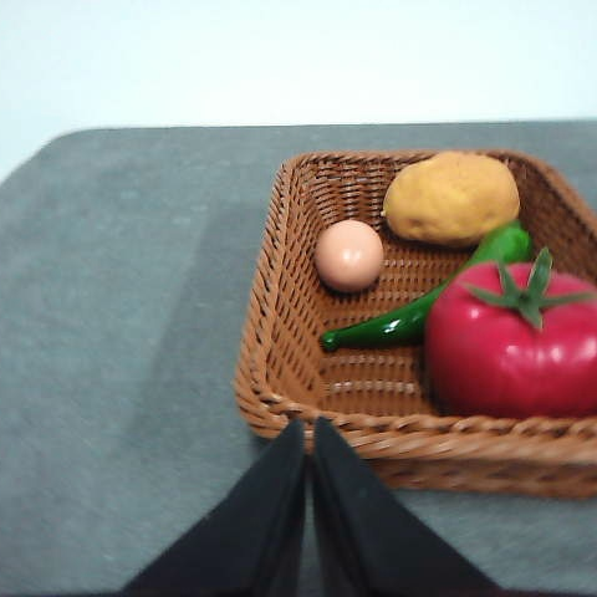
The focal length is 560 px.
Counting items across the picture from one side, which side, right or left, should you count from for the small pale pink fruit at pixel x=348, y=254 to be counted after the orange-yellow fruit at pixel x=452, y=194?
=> right
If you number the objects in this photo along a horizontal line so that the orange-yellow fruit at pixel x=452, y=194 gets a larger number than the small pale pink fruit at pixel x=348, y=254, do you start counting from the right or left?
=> left
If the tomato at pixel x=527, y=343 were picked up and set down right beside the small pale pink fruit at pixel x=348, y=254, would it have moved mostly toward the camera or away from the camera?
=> away from the camera
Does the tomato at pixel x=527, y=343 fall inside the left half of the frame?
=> no
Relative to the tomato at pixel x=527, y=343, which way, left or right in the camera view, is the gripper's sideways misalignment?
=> left
